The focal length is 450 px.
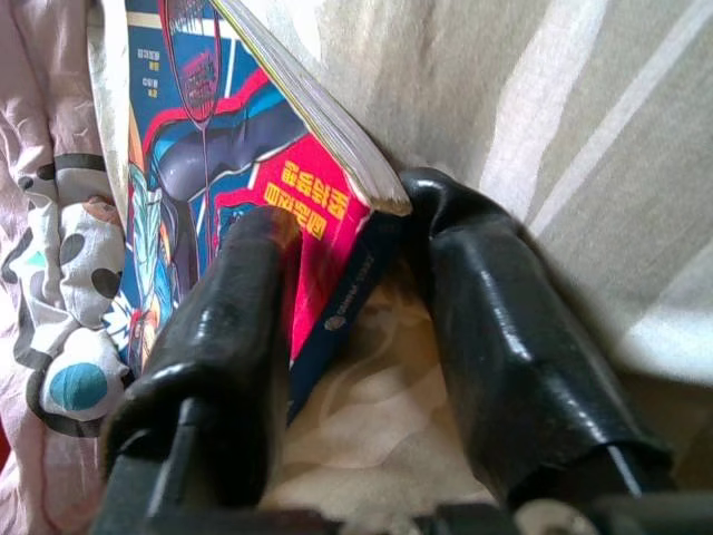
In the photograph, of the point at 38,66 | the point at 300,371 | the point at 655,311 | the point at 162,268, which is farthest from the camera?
the point at 38,66

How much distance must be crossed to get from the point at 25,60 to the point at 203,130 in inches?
9.51

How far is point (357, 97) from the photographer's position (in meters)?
0.10

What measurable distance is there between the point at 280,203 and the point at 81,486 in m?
0.22

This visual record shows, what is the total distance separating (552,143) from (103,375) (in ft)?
0.84

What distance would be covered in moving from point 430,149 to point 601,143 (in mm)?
31

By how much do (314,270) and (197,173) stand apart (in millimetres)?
80

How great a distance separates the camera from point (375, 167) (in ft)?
0.28

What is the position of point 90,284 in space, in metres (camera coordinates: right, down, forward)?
(-0.164, 0.014, 0.277)

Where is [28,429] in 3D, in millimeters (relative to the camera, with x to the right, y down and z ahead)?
(-170, 87, 231)

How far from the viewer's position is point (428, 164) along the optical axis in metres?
0.09

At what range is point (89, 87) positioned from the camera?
0.29 metres

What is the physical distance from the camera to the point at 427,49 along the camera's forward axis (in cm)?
8.2

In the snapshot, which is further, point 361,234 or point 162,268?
point 162,268

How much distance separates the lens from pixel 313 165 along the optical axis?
0.09 meters

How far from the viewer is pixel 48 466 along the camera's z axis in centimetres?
23.0

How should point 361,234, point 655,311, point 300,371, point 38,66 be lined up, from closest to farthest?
1. point 655,311
2. point 361,234
3. point 300,371
4. point 38,66

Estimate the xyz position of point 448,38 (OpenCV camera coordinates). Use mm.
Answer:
(17, -40, 78)

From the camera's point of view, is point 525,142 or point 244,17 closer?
point 525,142

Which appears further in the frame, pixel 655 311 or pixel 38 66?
pixel 38 66

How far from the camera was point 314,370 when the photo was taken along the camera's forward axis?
0.365 ft

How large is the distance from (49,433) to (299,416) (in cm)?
18.3

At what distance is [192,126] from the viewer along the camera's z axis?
0.499 ft
